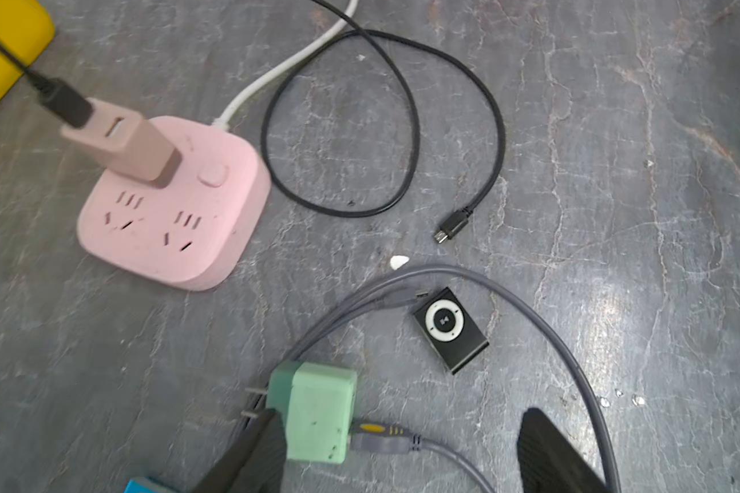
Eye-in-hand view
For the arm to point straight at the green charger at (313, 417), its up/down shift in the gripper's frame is 9.2 cm down.
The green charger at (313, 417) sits 12.4 cm from the gripper's fingertips.
